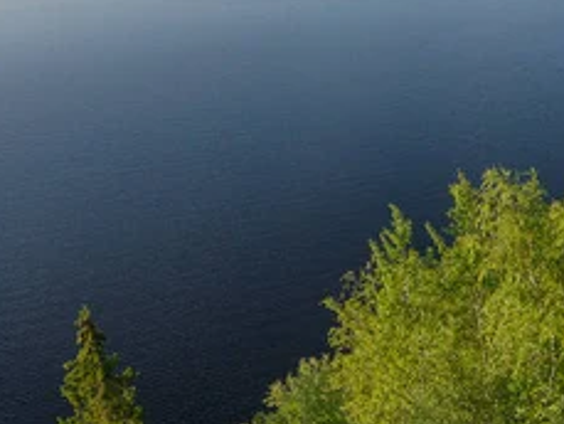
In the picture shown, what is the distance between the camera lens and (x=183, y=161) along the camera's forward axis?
8048cm

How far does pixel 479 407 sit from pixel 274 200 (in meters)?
47.0

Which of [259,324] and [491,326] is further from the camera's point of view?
[259,324]

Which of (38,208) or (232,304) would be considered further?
(38,208)

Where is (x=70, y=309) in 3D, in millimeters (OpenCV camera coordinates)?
(-12997, 6115, 61512)

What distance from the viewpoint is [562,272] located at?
1419 inches

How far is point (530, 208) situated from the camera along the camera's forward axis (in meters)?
40.1

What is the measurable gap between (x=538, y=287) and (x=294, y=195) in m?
40.2

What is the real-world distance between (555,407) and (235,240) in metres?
43.7

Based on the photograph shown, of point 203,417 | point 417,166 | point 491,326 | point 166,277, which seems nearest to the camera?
point 491,326

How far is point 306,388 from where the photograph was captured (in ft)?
144

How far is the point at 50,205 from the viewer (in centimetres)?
7414

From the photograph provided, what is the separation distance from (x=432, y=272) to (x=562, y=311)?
9274mm

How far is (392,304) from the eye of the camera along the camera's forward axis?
40377 mm

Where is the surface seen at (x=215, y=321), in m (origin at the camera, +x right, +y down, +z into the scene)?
(-4.00, 6.86, 59.99)

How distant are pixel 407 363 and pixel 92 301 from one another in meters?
32.0

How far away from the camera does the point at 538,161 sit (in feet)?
243

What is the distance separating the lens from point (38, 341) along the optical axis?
59.1 meters

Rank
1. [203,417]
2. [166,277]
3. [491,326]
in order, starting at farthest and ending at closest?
[166,277], [203,417], [491,326]

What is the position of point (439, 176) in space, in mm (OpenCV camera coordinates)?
(12663, -2875, 74486)

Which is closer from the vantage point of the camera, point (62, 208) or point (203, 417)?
point (203, 417)

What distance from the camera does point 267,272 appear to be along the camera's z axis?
64.3 metres

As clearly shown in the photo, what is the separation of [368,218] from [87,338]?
36.5 metres
